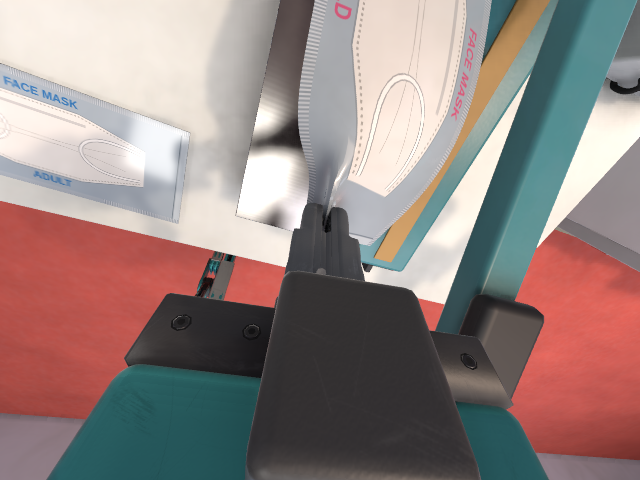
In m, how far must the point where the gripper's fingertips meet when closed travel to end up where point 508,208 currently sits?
0.118

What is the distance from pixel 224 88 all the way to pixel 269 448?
0.320 m

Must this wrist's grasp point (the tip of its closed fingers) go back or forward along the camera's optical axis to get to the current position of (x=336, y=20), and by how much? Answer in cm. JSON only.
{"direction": "back", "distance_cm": 2.9}

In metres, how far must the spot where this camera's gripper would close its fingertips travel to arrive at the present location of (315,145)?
0.046

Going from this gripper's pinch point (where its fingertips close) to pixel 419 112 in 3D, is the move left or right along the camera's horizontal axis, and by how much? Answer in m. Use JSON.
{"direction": "right", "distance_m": 0.058}

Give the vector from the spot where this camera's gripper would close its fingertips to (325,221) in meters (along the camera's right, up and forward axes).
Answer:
(0.002, 0.001, -0.012)

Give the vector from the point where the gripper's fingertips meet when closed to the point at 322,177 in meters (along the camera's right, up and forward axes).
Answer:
(0.000, 0.027, -0.010)

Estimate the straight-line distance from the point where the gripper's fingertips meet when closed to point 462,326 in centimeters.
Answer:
11.1

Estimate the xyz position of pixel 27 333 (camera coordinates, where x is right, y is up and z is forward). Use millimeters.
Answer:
(-1847, -590, 1597)

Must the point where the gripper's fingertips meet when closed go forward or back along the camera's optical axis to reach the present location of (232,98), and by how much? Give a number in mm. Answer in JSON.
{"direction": "forward", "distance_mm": 119}

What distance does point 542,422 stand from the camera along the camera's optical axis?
113.65 inches

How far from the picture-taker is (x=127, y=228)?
348mm

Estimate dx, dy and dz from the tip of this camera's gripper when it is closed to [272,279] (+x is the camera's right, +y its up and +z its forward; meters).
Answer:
(-0.285, -0.246, 1.355)

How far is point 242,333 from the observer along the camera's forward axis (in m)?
0.065

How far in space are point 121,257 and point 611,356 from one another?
387.9 cm

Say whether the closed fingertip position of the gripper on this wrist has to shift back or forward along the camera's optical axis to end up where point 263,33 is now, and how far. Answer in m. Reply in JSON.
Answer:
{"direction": "forward", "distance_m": 0.092}

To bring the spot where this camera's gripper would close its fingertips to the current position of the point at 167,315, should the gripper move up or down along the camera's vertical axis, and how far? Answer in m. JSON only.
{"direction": "down", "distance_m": 0.029}

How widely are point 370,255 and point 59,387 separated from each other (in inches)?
110.05

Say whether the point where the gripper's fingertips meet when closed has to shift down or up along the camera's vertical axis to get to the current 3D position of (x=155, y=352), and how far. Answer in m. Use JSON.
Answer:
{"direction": "down", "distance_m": 0.035}

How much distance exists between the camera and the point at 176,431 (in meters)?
0.047
